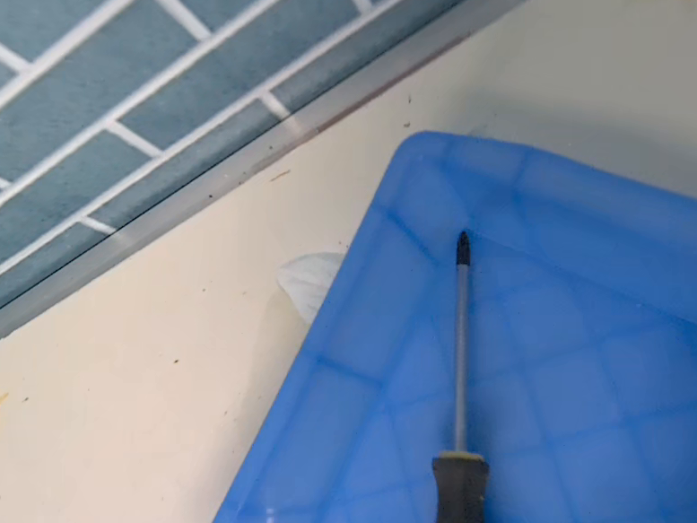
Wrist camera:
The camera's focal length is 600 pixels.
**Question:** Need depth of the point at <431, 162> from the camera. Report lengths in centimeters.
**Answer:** It's 18.9 centimeters away.

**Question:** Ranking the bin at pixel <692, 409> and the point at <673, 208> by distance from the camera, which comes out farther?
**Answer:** the bin at pixel <692, 409>

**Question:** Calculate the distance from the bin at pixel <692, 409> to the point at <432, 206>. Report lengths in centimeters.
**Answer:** They're about 9.7 centimeters apart.

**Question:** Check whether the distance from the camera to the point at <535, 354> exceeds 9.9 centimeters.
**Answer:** yes

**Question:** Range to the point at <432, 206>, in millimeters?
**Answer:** Close to 209 millimeters.

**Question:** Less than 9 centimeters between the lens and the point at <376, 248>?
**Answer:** no

